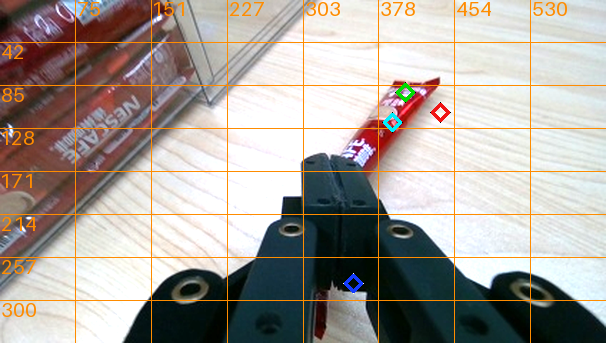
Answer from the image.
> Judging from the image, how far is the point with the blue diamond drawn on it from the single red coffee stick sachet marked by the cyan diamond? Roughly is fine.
About 0.09 meters
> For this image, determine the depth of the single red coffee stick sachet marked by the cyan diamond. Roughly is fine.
About 0.15 meters
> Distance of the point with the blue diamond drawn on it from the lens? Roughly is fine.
About 0.08 meters
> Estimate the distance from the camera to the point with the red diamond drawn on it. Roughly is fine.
About 0.17 meters
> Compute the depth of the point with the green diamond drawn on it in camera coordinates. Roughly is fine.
About 0.16 meters
